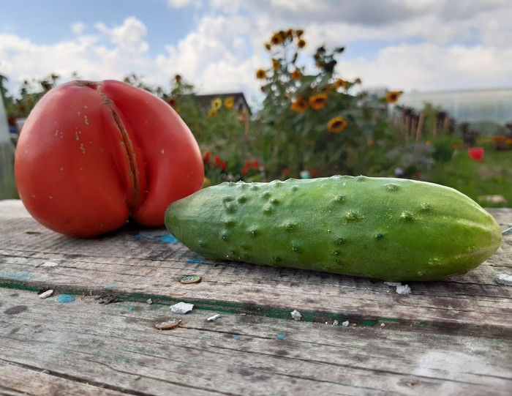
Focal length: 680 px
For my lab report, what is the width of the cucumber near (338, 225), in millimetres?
roughly 35 millimetres

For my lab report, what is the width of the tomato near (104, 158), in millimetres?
roughly 80 millimetres

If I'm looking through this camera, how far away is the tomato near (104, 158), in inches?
roughly 11.6 inches

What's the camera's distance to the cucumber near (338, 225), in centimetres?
roughly 24.2 centimetres

